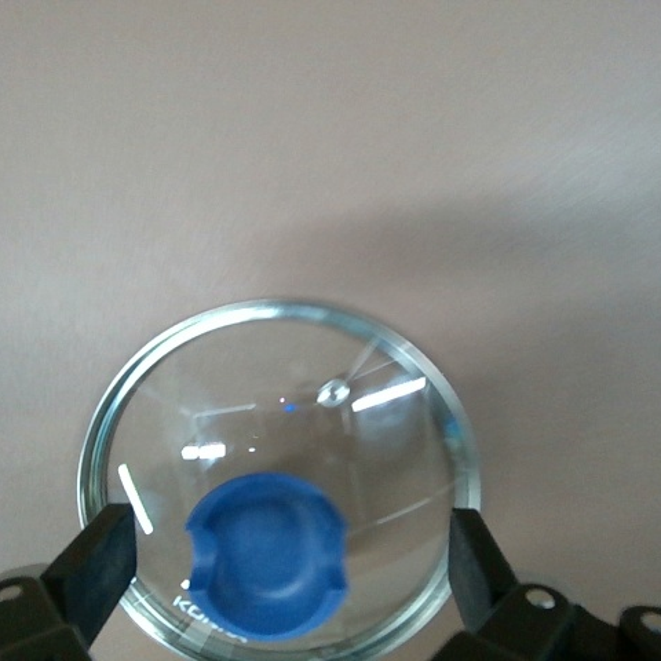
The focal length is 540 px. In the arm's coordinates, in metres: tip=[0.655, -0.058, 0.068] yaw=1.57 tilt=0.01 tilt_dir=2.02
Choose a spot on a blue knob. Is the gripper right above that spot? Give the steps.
Blue knob: pixel (269, 552)
Going straight down, the gripper lands at: (295, 518)
Error right in the picture ≈ -0.010 m
Error up in the picture ≈ -0.012 m
Picture right, in the arm's axes = (cos(yaw), sin(yaw)) = (cos(1.57), sin(1.57)) = (0.001, 1.000)
Picture up, in the arm's axes = (-sin(yaw), cos(yaw)) = (-1.000, 0.001)
Move = error right × picture right + error up × picture up = -0.010 × (0.001, 1.000) + (-0.012) × (-1.000, 0.001) = (0.012, -0.010) m
New position = tip + move = (0.655, -0.058) + (0.012, -0.010) = (0.667, -0.068) m
Length of the move = √(0.012² + (-0.010)²) = 0.016 m
Lined up (within 0.02 m)? 0.016 < 0.02, so yes
